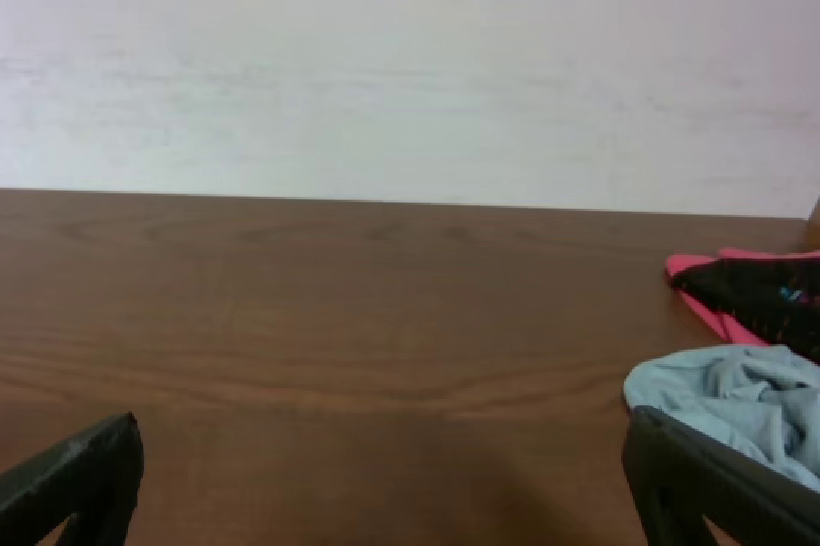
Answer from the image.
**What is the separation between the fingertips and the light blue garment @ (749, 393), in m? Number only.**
0.308

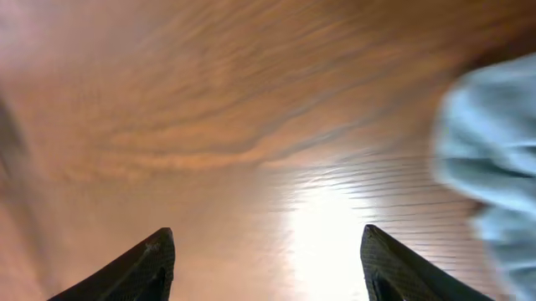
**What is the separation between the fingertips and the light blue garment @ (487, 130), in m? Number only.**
0.118

